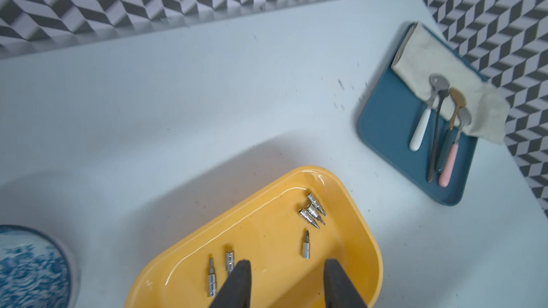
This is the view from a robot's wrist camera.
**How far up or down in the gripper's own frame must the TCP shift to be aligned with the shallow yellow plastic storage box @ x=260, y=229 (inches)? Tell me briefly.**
You'd move 5.5 in down.

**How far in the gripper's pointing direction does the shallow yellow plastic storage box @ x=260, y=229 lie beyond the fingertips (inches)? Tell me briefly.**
5.5 in forward.

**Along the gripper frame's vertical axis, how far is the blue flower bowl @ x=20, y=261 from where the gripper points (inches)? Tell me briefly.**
Estimate: 3.9 in down.

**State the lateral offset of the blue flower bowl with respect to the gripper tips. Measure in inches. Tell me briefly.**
About 9.3 in to the left, I think.

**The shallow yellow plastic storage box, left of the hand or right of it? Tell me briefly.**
The answer is left.

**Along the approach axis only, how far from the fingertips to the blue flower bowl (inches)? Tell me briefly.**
2.7 in ahead.

